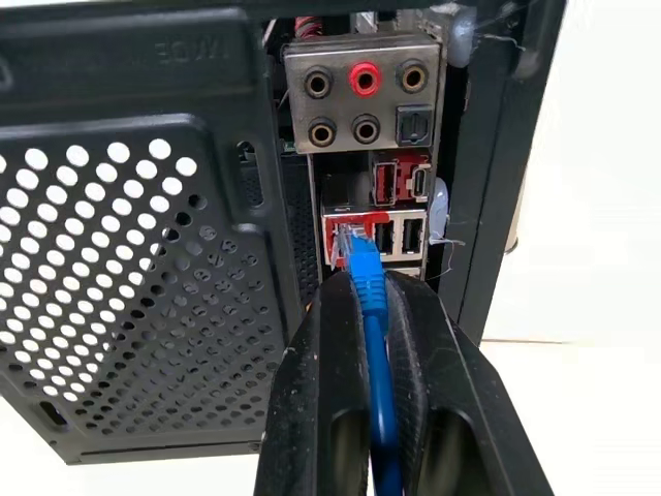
> What's the distance between the spot at (333, 340) and the port @ (338, 227)?
Roughly 5.9 cm.
> Determine whether the spot at (120, 328) or the port @ (338, 227) is closer to the camera.
That's the port @ (338, 227).
> Is the spot at (399, 244) less than 20 cm out from the lens?
Yes
> Given the spot at (474, 245) and the spot at (380, 461), return the one farther from the camera.
The spot at (474, 245) sits farther back.
